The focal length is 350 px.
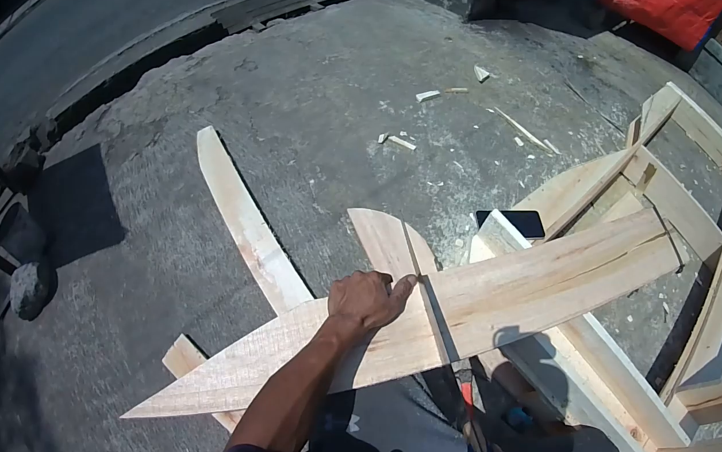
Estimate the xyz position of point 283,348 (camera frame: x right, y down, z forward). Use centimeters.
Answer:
(-12.4, 18.6, 51.4)

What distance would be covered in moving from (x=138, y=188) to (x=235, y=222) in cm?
44.5

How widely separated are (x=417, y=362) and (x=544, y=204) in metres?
0.535

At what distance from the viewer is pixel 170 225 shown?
0.958 m

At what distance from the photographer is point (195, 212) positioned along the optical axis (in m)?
0.980

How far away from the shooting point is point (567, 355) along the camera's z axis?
58.8 centimetres

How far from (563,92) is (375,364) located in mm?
1422

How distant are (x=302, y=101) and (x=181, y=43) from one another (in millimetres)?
1073

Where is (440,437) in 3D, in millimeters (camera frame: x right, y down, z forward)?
(110, 328, 465)

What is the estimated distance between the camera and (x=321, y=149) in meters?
1.099

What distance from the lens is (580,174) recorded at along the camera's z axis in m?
0.853

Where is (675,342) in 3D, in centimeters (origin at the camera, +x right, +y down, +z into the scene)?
(95.7, 37.8, 72.5)

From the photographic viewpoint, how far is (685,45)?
138.3cm

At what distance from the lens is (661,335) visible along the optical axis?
737 millimetres

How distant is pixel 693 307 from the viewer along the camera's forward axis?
2.514ft

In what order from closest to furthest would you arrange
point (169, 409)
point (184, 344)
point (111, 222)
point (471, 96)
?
point (169, 409), point (184, 344), point (111, 222), point (471, 96)

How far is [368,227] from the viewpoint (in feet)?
3.015

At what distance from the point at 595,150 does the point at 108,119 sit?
2049 mm

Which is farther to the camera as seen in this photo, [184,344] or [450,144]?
[450,144]

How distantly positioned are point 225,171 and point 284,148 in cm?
20.6

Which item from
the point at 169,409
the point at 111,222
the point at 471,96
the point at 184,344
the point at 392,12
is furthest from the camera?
the point at 392,12

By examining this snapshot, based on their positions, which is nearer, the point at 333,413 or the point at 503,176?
the point at 333,413

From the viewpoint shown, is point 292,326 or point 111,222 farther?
point 111,222
